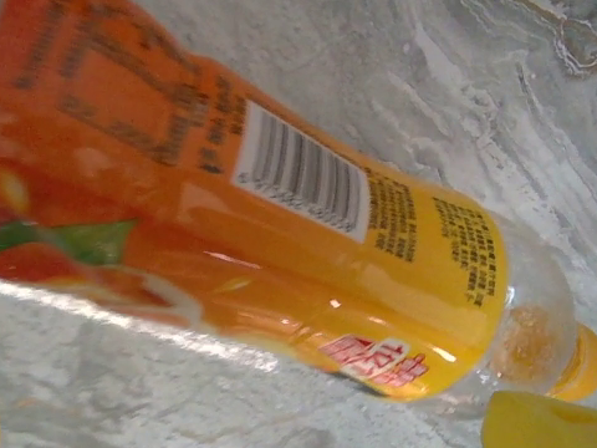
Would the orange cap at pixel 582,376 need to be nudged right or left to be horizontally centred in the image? Left.
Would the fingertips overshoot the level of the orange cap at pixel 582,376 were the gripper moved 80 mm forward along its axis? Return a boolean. True
